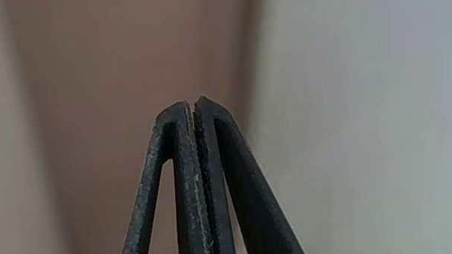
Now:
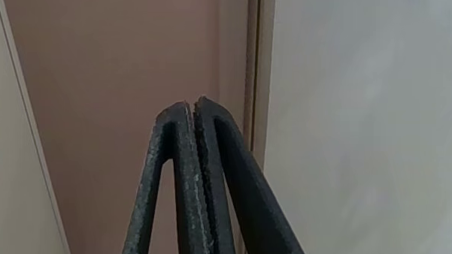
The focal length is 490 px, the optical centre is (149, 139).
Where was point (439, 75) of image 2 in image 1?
[434, 56]
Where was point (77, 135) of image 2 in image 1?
[65, 106]
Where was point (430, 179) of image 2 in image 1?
[418, 158]
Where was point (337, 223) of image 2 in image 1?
[323, 199]
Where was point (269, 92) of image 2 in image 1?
[261, 68]
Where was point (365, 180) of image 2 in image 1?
[353, 158]
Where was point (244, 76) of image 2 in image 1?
[237, 51]
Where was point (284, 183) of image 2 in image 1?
[273, 159]
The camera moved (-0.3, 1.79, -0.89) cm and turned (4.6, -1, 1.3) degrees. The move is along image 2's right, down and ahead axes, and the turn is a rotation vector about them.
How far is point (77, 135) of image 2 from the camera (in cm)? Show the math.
In image 1: (65, 106)
Lens distortion: small
Corrected for the turn = (65, 106) rotated by (-4.6, 1, -1.3) degrees = (74, 147)
Parallax in y = 147 - 135 = 12 px
Pixels from centre = 147 - 139 = 8 px
Depth = (focal length * move down - pixels from centre * move ahead) / parallax = (490 * 1.79 - 8 * (-0.89)) / 12 = (877.1 - (-7.12)) / 12 = 884.22 / 12 = 73.7 cm
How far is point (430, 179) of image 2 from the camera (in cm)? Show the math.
In image 1: (418, 158)
Lens distortion: small
Corrected for the turn = (418, 158) rotated by (-4.6, 1, -1.3) degrees = (432, 192)
Parallax in y = 192 - 179 = 13 px
Pixels from centre = 192 - 139 = 53 px
Depth = (focal length * move down - pixels from centre * move ahead) / parallax = (490 * 1.79 - 53 * (-0.89)) / 13 = (877.1 - (-47.17)) / 13 = 924.27 / 13 = 71.1 cm
